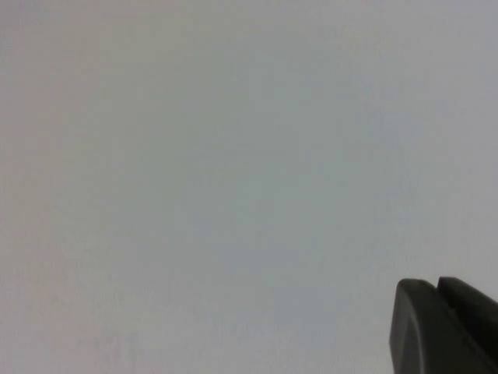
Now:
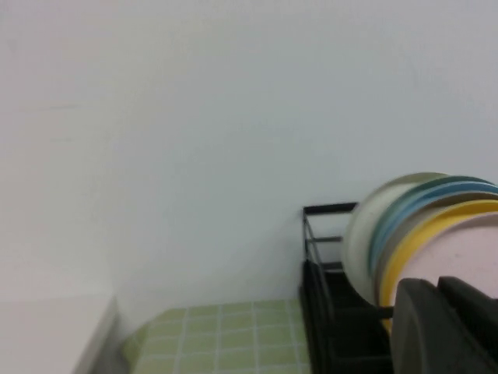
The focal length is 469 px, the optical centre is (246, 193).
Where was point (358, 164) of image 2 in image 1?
out of view
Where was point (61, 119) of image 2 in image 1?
out of view
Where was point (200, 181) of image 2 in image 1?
out of view
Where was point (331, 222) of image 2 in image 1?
out of view
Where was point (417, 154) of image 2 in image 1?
out of view
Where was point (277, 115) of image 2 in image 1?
out of view
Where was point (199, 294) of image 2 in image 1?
out of view
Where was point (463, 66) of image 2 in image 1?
out of view
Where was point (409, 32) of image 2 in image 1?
out of view
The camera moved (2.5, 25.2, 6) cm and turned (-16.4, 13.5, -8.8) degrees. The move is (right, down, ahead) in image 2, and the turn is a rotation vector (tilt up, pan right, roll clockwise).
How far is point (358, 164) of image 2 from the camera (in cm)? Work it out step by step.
Same point in image 1: out of view, so can't triangulate
Estimated depth ≈ 60.1 cm
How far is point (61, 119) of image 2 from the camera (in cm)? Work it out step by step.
Same point in image 1: out of view, so can't triangulate
Estimated depth ≈ 58.1 cm
